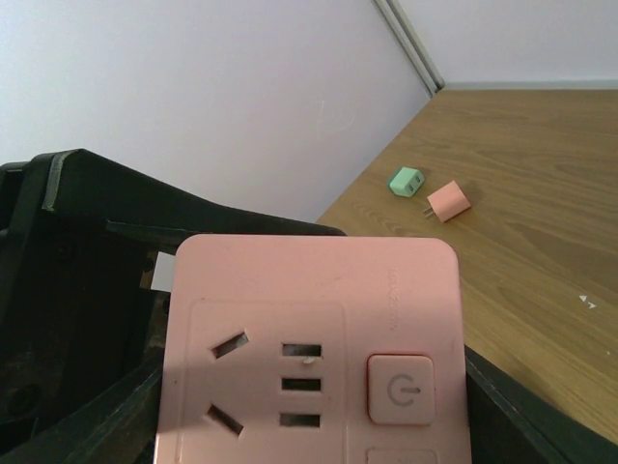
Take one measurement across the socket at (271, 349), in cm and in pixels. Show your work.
True size ≈ 5.9 cm
Edges: (166, 349), (463, 349)
Size in pixels = 463 − 166 = 297 px
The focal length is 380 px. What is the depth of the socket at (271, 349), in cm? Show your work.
Distance = focal length × true size ÷ size in pixels = 380 × 5.9 ÷ 297 = 7.5 cm
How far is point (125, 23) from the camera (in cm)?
55.5
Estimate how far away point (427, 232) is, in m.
0.513
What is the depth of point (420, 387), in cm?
7.2
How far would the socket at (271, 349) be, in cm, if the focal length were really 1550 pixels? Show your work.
Distance = focal length × true size ÷ size in pixels = 1550 × 5.9 ÷ 297 = 30.8 cm
